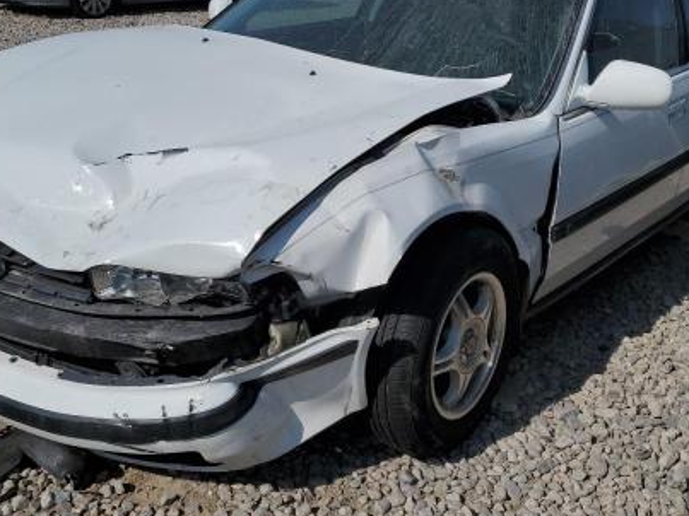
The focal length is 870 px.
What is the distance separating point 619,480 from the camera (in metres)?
2.69

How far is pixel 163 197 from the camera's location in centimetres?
215

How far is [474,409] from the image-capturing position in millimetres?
2765

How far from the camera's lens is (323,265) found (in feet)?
6.88

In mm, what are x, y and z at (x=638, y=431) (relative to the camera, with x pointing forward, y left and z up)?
(2926, -979, -576)

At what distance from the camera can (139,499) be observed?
8.07ft

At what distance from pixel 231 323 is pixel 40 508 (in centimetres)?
87

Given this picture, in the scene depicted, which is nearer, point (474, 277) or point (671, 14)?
point (474, 277)

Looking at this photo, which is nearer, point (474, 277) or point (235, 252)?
point (235, 252)

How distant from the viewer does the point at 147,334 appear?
6.58ft

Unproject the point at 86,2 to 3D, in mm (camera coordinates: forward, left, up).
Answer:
(10761, 3268, 3234)

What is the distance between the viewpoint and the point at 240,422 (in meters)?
2.09

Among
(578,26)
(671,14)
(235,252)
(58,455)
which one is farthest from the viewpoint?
(671,14)

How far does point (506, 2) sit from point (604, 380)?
1.42m

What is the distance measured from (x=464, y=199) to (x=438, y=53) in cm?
80

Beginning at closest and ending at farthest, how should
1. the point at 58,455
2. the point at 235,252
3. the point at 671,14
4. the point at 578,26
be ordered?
the point at 235,252
the point at 58,455
the point at 578,26
the point at 671,14

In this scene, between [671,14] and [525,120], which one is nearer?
[525,120]

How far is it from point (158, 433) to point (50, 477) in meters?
0.65

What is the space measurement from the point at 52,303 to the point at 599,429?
181 cm

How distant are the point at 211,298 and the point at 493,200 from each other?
3.02ft

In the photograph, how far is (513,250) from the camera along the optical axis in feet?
8.84

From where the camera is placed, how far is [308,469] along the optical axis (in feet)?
8.57

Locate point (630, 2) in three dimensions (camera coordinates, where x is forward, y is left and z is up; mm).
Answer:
(3333, -1113, 997)
